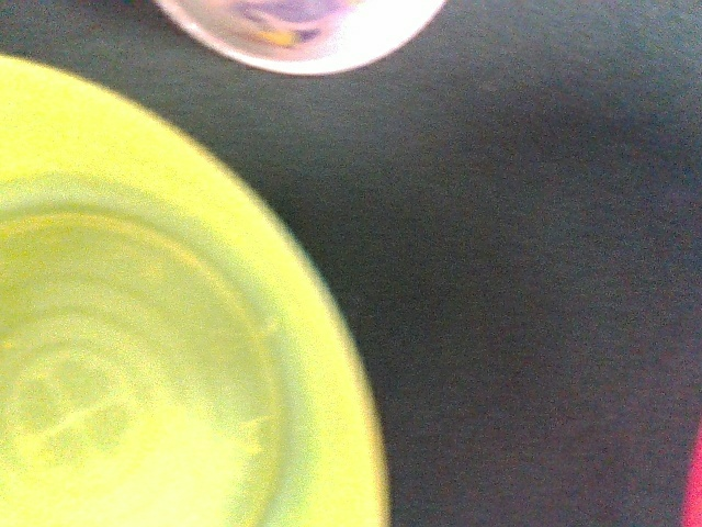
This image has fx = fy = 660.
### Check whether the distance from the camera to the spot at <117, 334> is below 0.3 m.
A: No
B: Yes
B

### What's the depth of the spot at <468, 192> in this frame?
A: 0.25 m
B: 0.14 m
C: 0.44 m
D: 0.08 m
B

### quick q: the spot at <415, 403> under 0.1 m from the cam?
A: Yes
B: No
B

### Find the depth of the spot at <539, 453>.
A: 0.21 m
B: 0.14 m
B

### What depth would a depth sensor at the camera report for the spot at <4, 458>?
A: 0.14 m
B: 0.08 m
A

